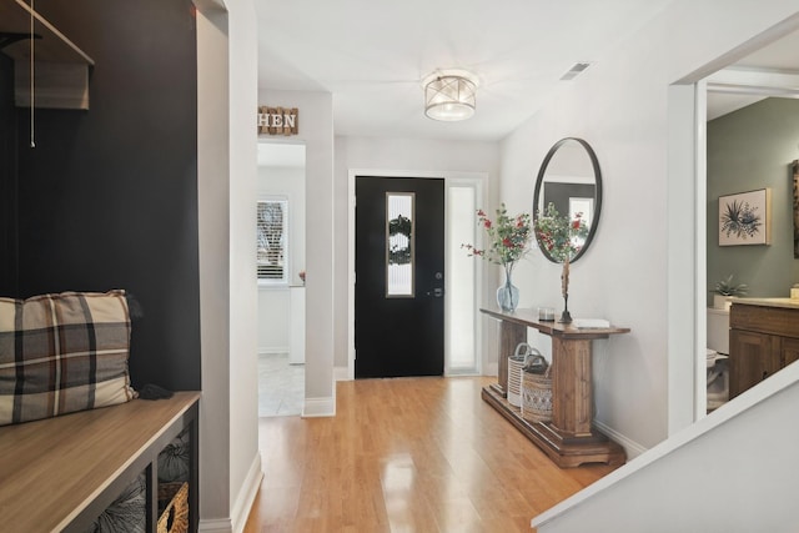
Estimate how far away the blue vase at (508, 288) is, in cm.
368.2
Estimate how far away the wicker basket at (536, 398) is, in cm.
296.3
